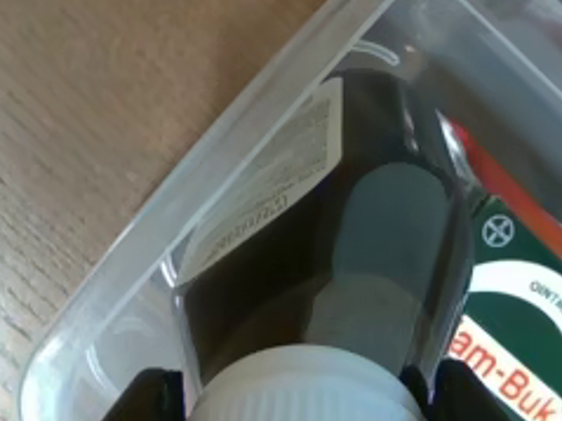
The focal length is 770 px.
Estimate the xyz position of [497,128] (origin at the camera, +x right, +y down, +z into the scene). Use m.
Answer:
(0.070, -0.027, 0.246)

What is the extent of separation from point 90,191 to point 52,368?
5.8 cm

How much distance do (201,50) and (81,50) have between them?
1.39 inches

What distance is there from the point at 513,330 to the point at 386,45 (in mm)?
93

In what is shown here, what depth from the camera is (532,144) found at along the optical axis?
0.25m

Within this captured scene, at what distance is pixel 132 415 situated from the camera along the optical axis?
8.1 cm

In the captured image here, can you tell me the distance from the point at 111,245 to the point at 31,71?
0.06 metres

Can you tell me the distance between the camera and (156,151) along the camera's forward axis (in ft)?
0.76

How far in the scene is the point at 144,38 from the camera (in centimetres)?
22.4

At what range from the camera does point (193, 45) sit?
226 millimetres

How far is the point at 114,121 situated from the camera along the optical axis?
228mm

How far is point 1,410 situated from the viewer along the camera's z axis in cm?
24.5

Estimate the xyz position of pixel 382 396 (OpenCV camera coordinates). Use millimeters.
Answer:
(10, 19, 79)

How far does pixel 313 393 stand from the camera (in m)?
0.08

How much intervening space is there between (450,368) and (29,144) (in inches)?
6.60

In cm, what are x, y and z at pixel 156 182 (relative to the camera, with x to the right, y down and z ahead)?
(-3.8, -0.9, 23.5)

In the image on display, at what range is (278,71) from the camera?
9.07 inches
